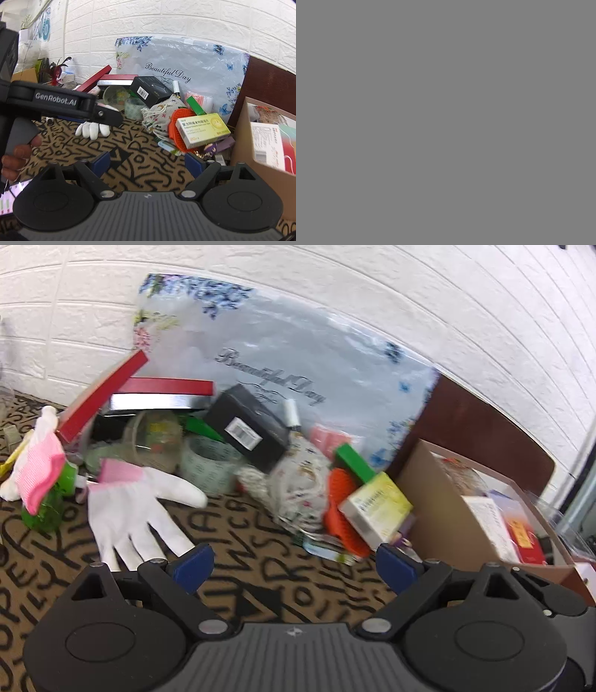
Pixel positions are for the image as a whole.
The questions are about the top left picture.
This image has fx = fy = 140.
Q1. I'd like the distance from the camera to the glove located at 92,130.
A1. I'd say 32.1 centimetres.

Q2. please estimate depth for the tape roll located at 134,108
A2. Maybe 39.0 centimetres.

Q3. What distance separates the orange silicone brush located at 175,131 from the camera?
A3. 29.1 centimetres.

